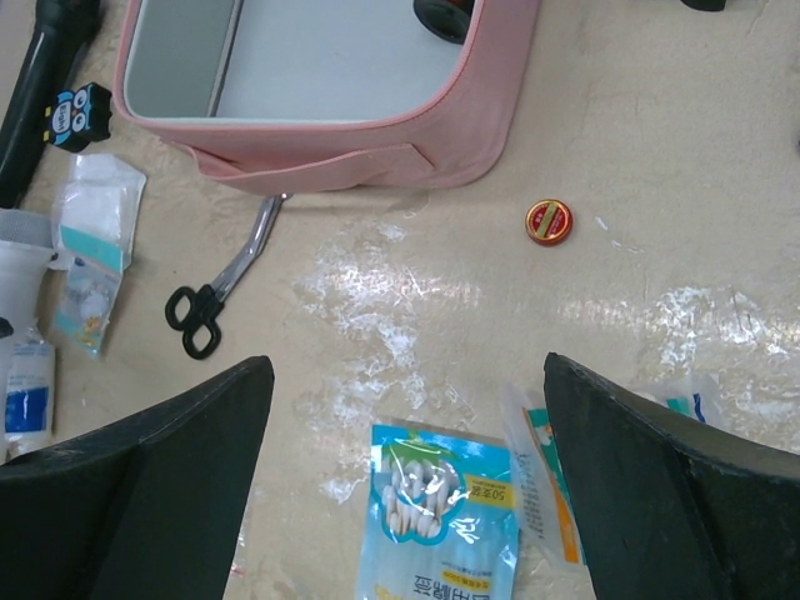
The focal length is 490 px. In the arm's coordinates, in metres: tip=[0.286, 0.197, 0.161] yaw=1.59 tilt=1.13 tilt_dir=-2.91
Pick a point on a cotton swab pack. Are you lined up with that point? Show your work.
Cotton swab pack: pixel (435, 513)
Spot straight below the gripper: (514, 387)
Offset right in the image ≈ -0.044 m
Offset up in the image ≈ -0.069 m
Image right, in the arm's axes = (cos(yaw), sin(yaw)) = (cos(1.59), sin(1.59)) = (-0.019, 1.000)
Image up, in the arm's axes = (-sin(yaw), cos(yaw)) = (-1.000, -0.019)
Move = offset right · image right + offset up · image up = -0.044 · (-0.019, 1.000) + (-0.069) · (-1.000, -0.019) = (0.070, -0.043) m
Goal = tip + move = (0.286, 0.197) + (0.070, -0.043) = (0.356, 0.154) m
Distance to move = √(0.070² + (-0.043)²) = 0.082 m
Lined up (within 0.02 m)? 0.082 ≥ 0.02, so no
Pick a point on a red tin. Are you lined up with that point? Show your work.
Red tin: pixel (548, 221)
Spot straight below the gripper: (514, 387)
Offset right in the image ≈ 0.026 m
Offset up in the image ≈ 0.091 m
Image right, in the arm's axes = (cos(yaw), sin(yaw)) = (cos(1.59), sin(1.59)) = (-0.019, 1.000)
Image up, in the arm's axes = (-sin(yaw), cos(yaw)) = (-1.000, -0.019)
Move = offset right · image right + offset up · image up = 0.026 · (-0.019, 1.000) + 0.091 · (-1.000, -0.019) = (-0.091, 0.024) m
Goal = tip + move = (0.286, 0.197) + (-0.091, 0.024) = (0.195, 0.221) m
Distance to move = √((-0.091)² + 0.024²) = 0.094 m
Lined up (within 0.02 m)? 0.094 ≥ 0.02, so no
